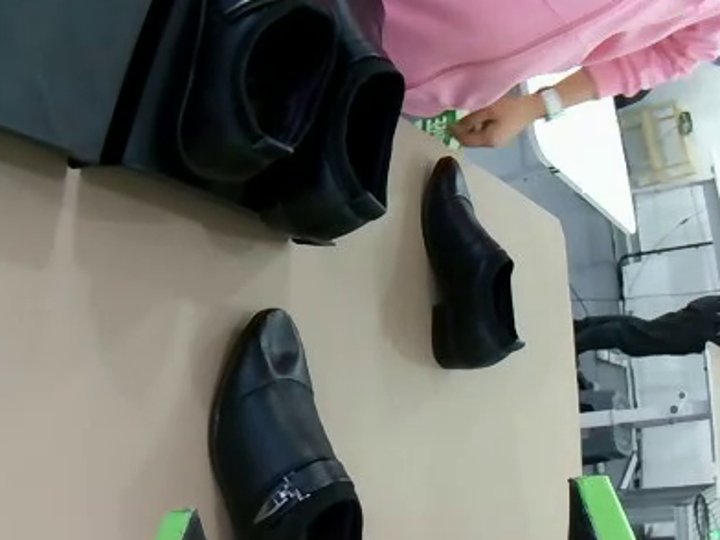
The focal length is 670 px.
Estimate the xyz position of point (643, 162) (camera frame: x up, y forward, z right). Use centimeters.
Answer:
(81.8, 458.7, 207.6)

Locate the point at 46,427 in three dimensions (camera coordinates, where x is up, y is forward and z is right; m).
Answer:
(-0.104, 0.415, -0.215)

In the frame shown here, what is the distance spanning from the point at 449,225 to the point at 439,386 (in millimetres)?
194

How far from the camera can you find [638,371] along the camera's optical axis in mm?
3761

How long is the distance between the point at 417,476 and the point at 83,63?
1.782 ft

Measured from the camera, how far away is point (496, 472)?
2.796ft

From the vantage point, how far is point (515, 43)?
77.1 cm

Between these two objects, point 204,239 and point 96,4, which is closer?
point 96,4

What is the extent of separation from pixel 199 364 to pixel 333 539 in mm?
177

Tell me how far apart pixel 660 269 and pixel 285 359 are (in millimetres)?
4487

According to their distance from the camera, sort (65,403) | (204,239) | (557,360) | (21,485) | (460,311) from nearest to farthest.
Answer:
(21,485)
(65,403)
(204,239)
(460,311)
(557,360)

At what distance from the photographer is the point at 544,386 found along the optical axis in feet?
3.31

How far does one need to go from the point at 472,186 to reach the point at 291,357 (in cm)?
48.6

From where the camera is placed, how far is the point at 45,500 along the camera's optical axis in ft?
1.31

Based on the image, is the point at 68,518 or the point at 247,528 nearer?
the point at 68,518

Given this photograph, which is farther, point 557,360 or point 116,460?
point 557,360

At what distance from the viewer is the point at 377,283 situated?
0.73 metres

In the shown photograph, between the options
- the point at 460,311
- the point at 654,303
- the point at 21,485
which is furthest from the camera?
the point at 654,303

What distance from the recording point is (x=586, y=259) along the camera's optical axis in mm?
4269

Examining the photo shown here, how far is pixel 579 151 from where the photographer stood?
4.536 feet

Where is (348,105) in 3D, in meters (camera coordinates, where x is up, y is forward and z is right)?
(0.117, 0.465, -0.009)

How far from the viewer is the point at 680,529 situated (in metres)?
2.27

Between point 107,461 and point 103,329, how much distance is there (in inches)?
3.80
